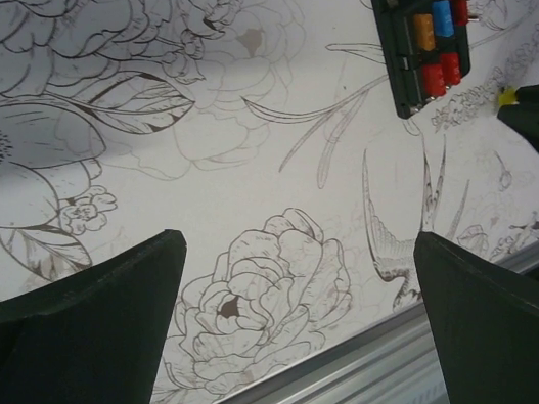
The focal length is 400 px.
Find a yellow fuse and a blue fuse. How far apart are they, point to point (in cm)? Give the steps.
Yellow fuse: pixel (423, 28), depth ≈ 21.4 cm
Blue fuse: pixel (442, 17), depth ≈ 21.8 cm
Gap across the image ≈ 1.4 cm
Depth gap = 21.8 - 21.4 = 0.4 cm
Distance = sqrt(gap across the image^2 + depth gap^2) = sqrt(1.4^2 + 0.4^2) = 1.5 cm
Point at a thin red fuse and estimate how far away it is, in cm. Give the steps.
Pixel: (433, 76)
Edge pixels: (432, 65), (436, 97)
Size in the image = sqrt((436 - 432)^2 + (97 - 65)^2) = 32 px
Actual size ≈ 1.9 cm
Distance from the camera = focal length * actual size / size in the image = 400 * 1.9 / 32 = 23.8 cm
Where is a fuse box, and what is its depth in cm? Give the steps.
Pixel: (419, 2)
Edge pixels: (380, 41), (467, 22)
Size in the image = sqrt((467 - 380)^2 + (41 - 22)^2) = 89 px
Actual size ≈ 5.1 cm
Distance from the camera = focal length * actual size / size in the image = 400 * 5.1 / 89 = 22.9 cm
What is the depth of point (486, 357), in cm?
9.3
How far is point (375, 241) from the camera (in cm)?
30.1
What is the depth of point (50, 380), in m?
0.07
